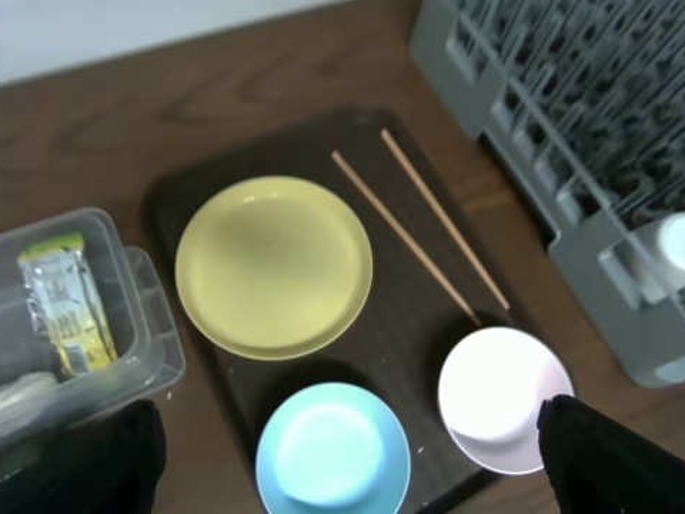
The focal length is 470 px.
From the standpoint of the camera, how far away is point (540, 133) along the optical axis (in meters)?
0.457

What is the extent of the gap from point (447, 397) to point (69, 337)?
1.040 ft

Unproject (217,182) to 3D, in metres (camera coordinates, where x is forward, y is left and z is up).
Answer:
(0.487, 0.131, 0.078)

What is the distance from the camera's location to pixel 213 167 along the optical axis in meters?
0.491

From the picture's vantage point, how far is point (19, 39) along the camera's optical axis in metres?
0.480

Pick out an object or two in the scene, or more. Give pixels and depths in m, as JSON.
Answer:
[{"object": "wrapper", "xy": [64, 303], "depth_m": 0.359}]

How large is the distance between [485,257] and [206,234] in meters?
0.285

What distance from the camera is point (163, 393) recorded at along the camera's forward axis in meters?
0.408

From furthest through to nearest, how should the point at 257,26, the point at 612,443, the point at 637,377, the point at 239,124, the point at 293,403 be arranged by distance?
the point at 257,26 > the point at 239,124 > the point at 637,377 > the point at 293,403 > the point at 612,443

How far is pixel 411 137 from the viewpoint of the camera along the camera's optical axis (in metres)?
0.523

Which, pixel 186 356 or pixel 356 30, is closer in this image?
pixel 186 356

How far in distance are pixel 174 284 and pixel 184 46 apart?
302mm

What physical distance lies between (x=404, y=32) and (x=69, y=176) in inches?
17.03

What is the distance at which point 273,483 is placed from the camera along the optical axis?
379 mm

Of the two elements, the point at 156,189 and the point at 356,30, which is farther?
the point at 356,30

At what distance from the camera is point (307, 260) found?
1.515 ft

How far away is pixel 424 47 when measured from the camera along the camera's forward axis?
0.553 m

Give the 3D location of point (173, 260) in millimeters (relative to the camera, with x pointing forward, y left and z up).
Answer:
(450, 164, -3)
